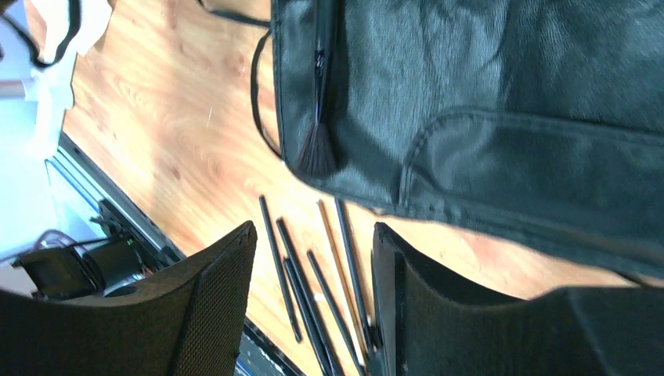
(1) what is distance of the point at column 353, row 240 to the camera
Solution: 266 mm
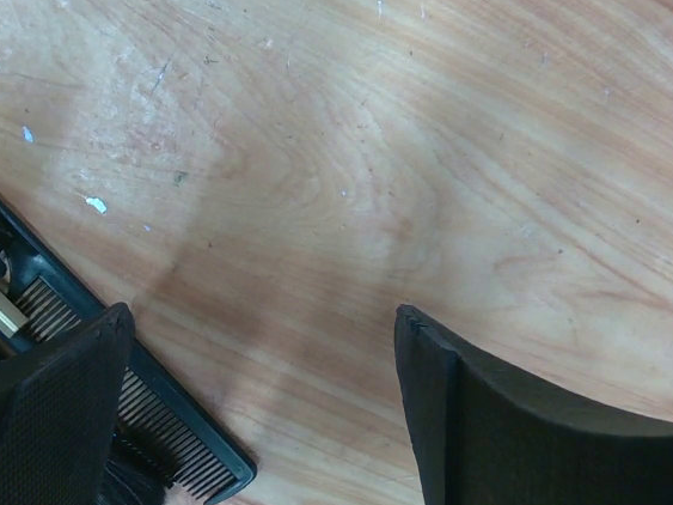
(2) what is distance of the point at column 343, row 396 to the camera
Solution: 160 mm
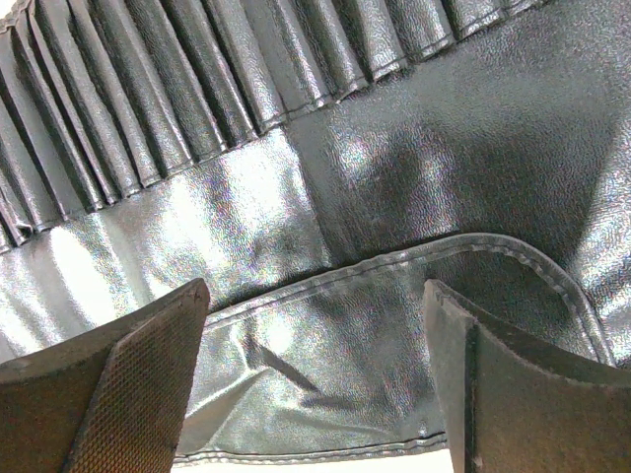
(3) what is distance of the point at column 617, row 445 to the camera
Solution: 51 mm
